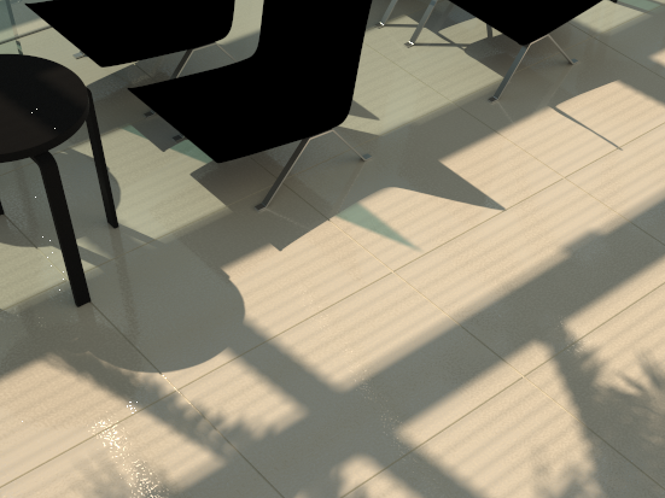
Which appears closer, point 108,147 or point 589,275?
point 589,275

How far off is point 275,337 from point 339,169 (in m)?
1.19

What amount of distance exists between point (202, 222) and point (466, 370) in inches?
58.0

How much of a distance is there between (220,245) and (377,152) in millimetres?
1024

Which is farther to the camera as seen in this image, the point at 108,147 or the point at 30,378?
the point at 108,147

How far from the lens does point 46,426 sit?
13.4 feet

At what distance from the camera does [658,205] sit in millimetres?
5137

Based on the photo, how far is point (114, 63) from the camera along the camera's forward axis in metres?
5.36

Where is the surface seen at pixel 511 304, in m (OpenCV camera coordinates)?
(0.78, 0.24, 4.60)

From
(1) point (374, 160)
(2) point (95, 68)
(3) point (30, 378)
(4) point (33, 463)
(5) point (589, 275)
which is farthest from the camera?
(2) point (95, 68)

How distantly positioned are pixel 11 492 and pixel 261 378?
1.03m

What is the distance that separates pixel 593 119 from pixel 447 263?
1450 mm

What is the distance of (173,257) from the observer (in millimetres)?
4820

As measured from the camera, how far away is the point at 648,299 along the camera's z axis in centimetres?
462

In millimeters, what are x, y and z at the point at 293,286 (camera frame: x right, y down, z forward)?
(-167, 167, 4678)

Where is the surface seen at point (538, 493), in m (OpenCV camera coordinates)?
(0.77, 0.91, 3.81)

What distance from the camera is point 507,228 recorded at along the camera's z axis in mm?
4991

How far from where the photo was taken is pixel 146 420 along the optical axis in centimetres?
410

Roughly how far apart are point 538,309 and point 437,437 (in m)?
0.88

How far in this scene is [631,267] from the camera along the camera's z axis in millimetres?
4790

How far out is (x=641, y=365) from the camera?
14.1 feet

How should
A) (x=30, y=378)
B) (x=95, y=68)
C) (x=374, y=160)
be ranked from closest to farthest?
(x=30, y=378) < (x=374, y=160) < (x=95, y=68)

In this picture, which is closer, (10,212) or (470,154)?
(10,212)
